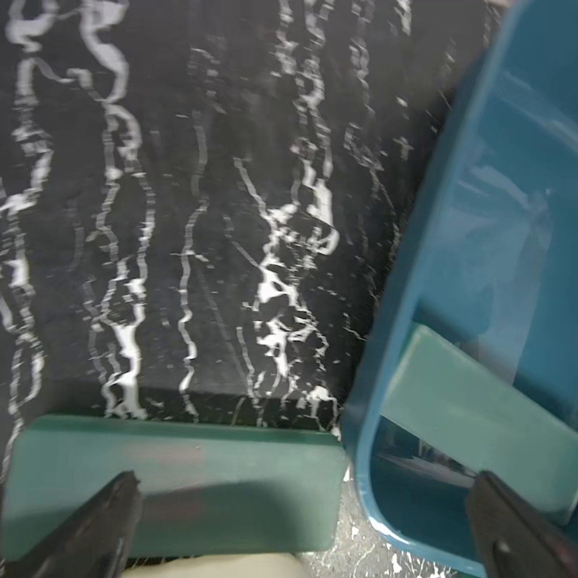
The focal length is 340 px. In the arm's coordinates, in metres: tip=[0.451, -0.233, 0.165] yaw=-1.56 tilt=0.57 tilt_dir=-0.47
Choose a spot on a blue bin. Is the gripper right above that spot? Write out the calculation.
Blue bin: at (564, 252)
Where the gripper would land: (247, 379)
Error right in the picture: about 0.279 m
Error up in the picture: about 0.092 m
Picture right, in the arm's axes = (cos(yaw), sin(yaw)) = (cos(-1.56), sin(-1.56)) = (0.011, -1.000)
Picture up, in the arm's axes = (-sin(yaw), cos(yaw)) = (1.000, 0.011)
Move = error right * picture right + error up * picture up = 0.279 * (0.011, -1.000) + 0.092 * (1.000, 0.011) = (0.095, -0.278) m
New position = tip + move = (0.451, -0.233) + (0.095, -0.278) = (0.546, -0.511) m
Distance to move = sqrt(0.095^2 + (-0.278)^2) = 0.294 m
Lined up (within 0.02 m)? 0.294 >= 0.02, so no
